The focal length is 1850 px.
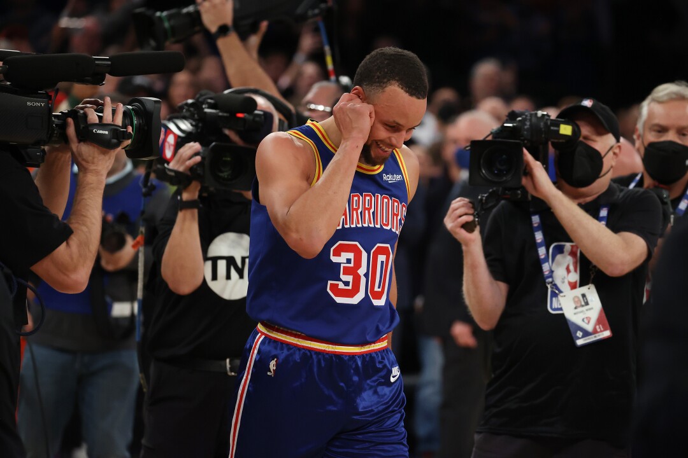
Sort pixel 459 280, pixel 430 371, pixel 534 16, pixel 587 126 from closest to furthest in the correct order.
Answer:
pixel 587 126 < pixel 459 280 < pixel 430 371 < pixel 534 16

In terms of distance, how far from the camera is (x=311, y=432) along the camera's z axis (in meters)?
6.13

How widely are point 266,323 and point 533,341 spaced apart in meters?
1.30

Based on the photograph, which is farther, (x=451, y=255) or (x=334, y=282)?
(x=451, y=255)

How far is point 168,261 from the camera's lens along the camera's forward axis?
7.45m

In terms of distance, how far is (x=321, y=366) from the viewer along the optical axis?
6172 millimetres

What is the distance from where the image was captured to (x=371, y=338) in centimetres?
633

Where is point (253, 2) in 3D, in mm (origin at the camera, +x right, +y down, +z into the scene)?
(-497, -1250, 10187)

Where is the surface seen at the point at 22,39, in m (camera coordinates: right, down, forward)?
(-2.49, -1.47, 14.30)

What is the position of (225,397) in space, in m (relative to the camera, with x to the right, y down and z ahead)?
(-0.49, 0.70, 7.60)

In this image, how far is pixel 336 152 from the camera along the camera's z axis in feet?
20.4

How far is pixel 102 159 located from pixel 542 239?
79.8 inches

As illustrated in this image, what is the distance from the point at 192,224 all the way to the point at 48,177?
1161 mm

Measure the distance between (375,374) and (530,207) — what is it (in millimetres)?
1493

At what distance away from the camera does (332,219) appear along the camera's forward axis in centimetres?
588

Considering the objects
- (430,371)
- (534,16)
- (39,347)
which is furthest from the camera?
(534,16)

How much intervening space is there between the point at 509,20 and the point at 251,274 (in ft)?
50.9

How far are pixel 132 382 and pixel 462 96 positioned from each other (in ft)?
38.7

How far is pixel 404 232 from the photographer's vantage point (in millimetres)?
13344

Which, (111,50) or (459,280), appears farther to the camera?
(111,50)

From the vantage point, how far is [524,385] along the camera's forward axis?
725cm

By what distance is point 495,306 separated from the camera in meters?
7.42
